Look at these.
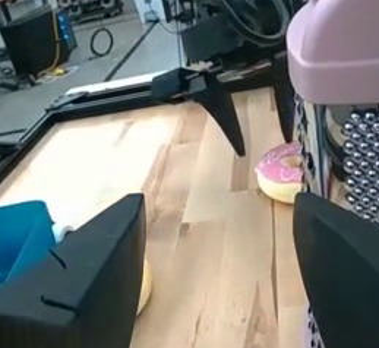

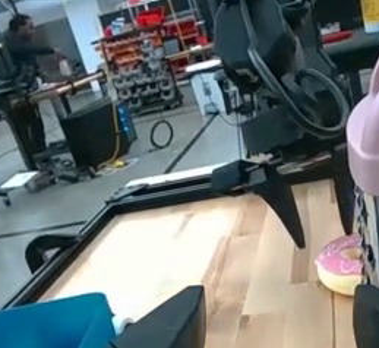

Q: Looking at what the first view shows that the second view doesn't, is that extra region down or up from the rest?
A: down
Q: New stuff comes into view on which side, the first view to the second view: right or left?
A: left
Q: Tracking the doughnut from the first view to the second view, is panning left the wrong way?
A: yes
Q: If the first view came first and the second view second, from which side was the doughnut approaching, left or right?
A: left
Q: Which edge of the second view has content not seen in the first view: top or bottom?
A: top
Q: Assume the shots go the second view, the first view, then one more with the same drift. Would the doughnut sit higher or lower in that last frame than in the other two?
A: higher
